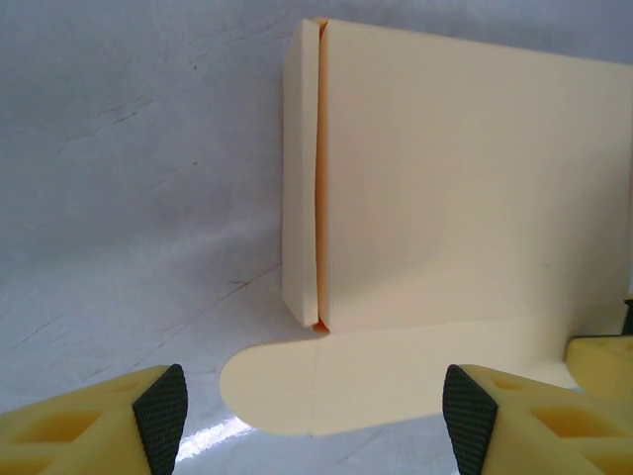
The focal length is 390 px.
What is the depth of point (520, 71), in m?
0.146
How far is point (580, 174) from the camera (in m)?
0.159
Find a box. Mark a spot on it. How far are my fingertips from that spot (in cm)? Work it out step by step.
Where the fingertips would meet: pixel (314, 385), depth ≈ 9.3 cm
Box: pixel (456, 188), depth ≈ 14.2 cm
Ahead = object depth - fingertip depth = 14.2 - 9.3 = 4.9 cm
Right of the fingertips ≈ 5.2 cm
Down from the fingertips ≈ -5.4 cm
Straight-line distance = √(ahead² + right² + down²) = √(4.9² + 5.2² + (-5.4)²) = 9.0 cm
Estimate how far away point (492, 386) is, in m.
0.075
